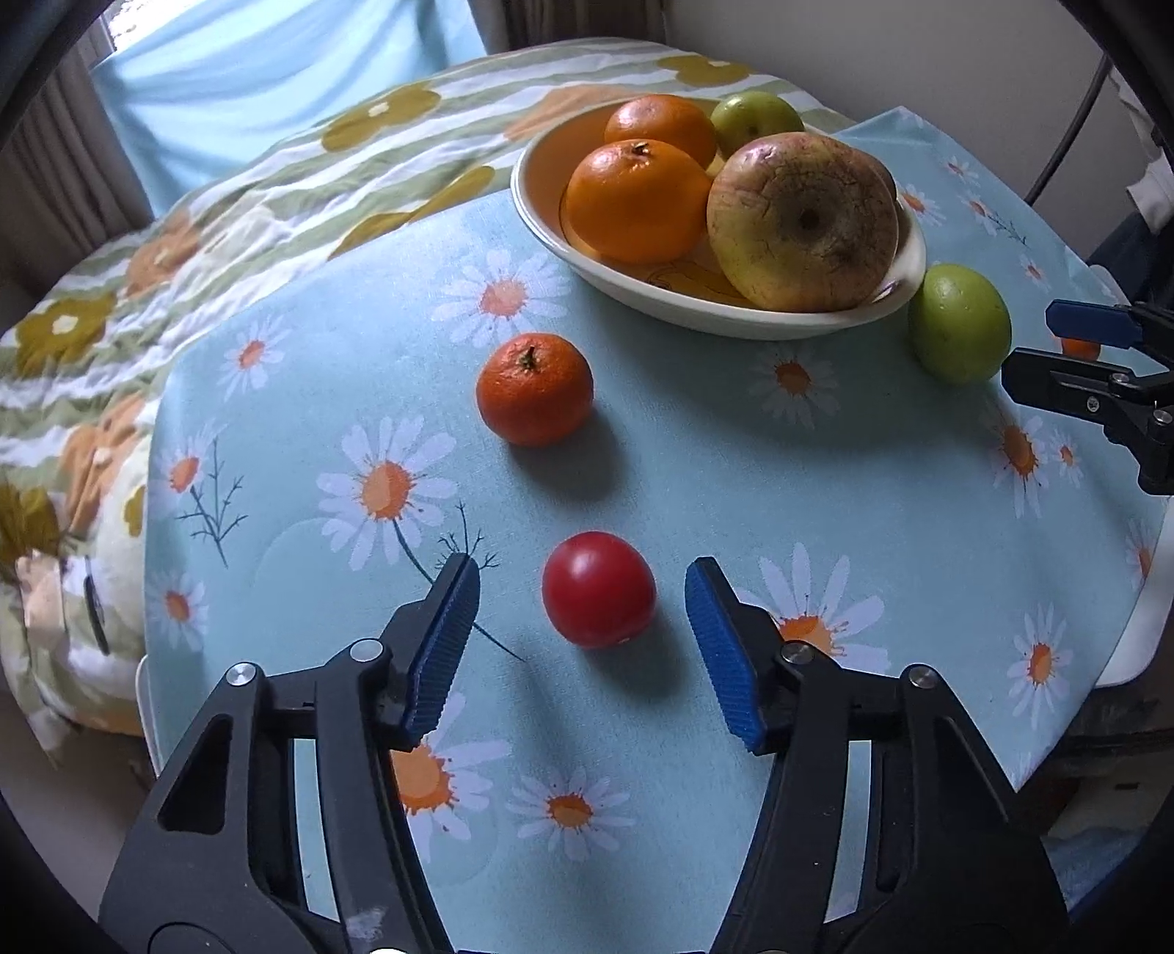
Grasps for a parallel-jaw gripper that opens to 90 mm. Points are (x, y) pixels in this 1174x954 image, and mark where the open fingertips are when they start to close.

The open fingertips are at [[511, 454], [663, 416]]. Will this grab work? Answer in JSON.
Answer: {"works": false, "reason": "misses"}

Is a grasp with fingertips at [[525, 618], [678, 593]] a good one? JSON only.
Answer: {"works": true}

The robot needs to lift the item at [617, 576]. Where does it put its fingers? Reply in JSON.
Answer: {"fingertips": [[514, 617], [682, 567]]}

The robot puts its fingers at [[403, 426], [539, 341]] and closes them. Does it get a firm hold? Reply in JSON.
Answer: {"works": false, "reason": "slips"}

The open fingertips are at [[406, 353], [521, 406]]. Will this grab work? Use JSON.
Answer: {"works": false, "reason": "finger_hits_object"}

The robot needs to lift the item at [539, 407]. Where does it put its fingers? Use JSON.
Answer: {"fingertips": [[484, 342], [597, 487]]}

